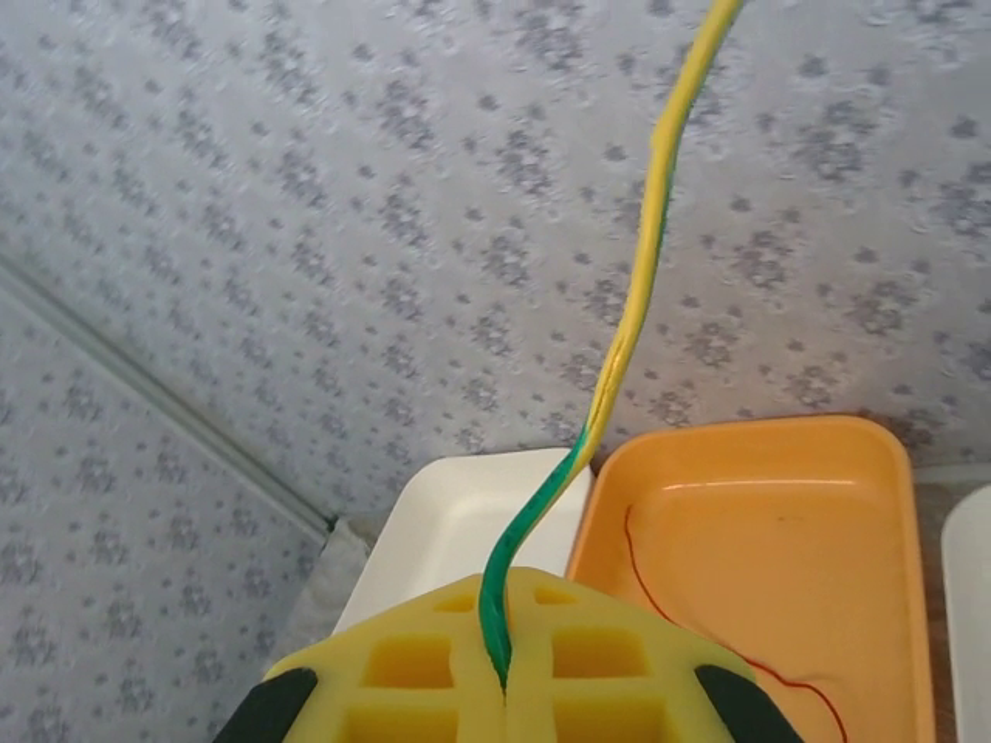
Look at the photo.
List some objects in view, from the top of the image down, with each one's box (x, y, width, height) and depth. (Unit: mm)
orange plastic tray: [568, 416, 367, 327]; 489 mm
white plastic tray: [334, 449, 259, 184]; 734 mm

